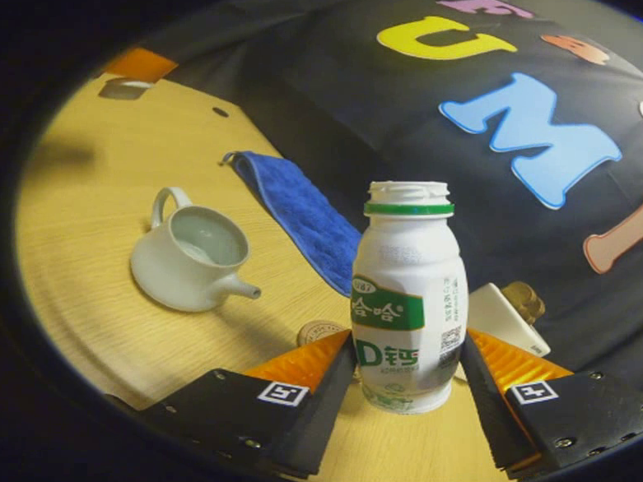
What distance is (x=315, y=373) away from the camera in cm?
9.8

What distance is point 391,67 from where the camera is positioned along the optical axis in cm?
51.4

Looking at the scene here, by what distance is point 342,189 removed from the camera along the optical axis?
24.21 inches

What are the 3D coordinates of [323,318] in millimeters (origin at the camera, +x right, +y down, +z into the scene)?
(0, 91, 273)

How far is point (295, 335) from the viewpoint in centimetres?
22.8

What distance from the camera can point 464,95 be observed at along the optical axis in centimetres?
44.8

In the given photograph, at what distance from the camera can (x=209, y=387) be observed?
3.01 inches

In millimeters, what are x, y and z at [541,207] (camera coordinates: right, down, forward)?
(432, -88, 410)

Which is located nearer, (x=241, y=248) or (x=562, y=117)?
(x=241, y=248)

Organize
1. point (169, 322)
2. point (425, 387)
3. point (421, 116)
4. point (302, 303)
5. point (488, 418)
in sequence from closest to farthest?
1. point (488, 418)
2. point (425, 387)
3. point (169, 322)
4. point (302, 303)
5. point (421, 116)

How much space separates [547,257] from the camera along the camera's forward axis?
16.27 inches

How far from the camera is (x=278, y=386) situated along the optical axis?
0.080m

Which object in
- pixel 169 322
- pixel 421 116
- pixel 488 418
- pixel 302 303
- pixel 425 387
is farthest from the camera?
pixel 421 116

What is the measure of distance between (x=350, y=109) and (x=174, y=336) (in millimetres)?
621

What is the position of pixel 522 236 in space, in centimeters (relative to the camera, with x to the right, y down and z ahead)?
(39.9, -1.8, 43.6)

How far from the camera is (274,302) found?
0.246 metres

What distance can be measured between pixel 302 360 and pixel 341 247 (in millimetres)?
301

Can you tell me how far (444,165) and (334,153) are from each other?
25.4 cm

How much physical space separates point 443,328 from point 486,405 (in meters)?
0.044

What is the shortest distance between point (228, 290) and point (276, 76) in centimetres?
71.3

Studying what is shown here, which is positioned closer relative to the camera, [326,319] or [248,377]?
[248,377]

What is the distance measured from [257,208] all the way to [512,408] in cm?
36.0

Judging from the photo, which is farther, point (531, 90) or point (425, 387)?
point (531, 90)
